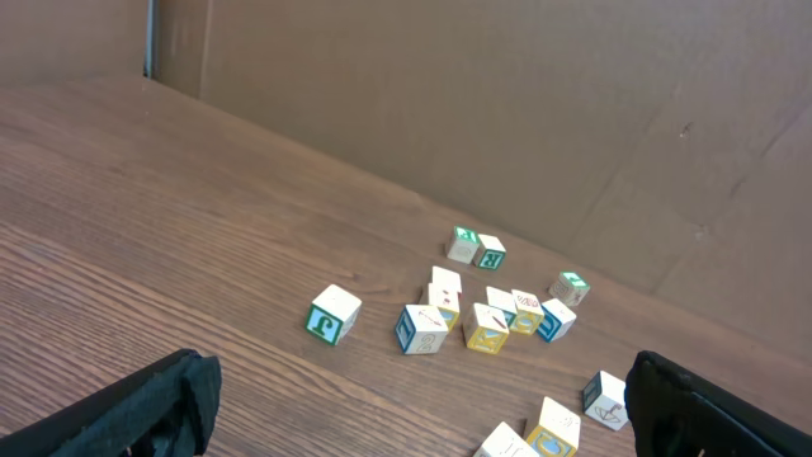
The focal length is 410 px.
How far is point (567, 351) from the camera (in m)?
0.42
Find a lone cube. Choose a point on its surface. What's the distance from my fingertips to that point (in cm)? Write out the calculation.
Where the fingertips would meet: pixel (403, 375), depth ≈ 9.5 cm
Lone cube: pixel (333, 312), depth ≈ 30.6 cm
Ahead = object depth − fingertip depth = 30.6 − 9.5 = 21.1 cm
Right of the fingertips ≈ -5.4 cm
Down from the fingertips ≈ 2.8 cm
Distance = √(ahead² + right² + down²) = √(21.1² + (-5.4)² + 2.8²) = 22.0 cm
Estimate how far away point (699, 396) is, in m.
0.07
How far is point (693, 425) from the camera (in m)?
0.07
